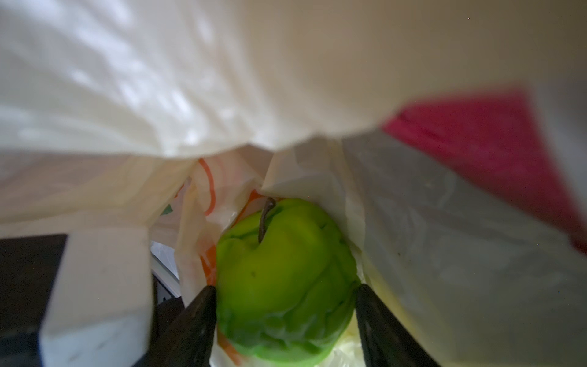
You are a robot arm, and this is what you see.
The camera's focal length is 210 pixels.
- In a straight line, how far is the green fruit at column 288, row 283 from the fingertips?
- 0.6in.
